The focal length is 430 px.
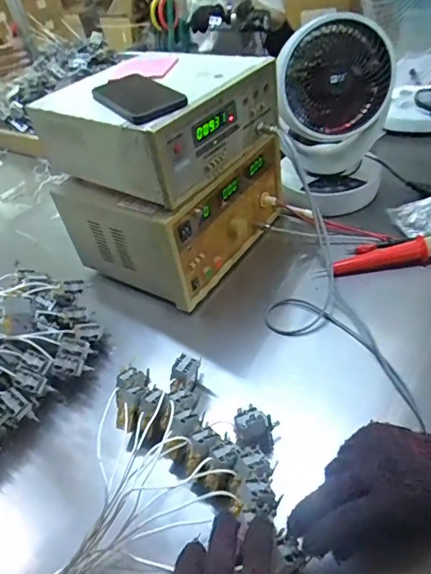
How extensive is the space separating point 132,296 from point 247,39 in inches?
43.68

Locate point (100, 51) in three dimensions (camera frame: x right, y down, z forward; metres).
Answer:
(-0.349, -0.717, 1.323)

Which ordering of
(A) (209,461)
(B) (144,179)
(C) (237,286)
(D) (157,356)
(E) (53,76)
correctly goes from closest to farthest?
(A) (209,461), (B) (144,179), (D) (157,356), (C) (237,286), (E) (53,76)

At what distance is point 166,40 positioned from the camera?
56.94 inches

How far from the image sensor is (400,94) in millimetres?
1185

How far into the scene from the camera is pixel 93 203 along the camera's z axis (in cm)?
66.6

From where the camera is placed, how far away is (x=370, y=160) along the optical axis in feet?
2.831

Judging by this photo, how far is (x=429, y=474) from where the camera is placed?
0.369 meters

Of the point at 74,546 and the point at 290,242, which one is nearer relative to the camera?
the point at 74,546

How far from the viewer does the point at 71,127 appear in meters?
0.600

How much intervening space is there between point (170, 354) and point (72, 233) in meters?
0.277

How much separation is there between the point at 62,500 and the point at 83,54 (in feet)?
3.986

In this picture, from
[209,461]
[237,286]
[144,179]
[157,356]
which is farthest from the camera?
[237,286]

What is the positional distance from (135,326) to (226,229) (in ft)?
0.700

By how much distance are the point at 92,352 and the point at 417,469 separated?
1.512 feet

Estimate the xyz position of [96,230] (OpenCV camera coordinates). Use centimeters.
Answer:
(-18.8, -8.9, 68.3)

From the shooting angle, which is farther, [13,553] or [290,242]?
[290,242]

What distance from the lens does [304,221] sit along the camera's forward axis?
821mm

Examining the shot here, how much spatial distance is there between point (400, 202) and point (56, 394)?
0.762m

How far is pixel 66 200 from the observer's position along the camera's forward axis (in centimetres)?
69.7

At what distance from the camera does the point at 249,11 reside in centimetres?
133.3

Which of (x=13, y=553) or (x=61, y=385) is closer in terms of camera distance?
(x=13, y=553)

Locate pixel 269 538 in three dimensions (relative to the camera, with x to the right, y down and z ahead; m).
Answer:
(0.049, 0.228, 0.393)
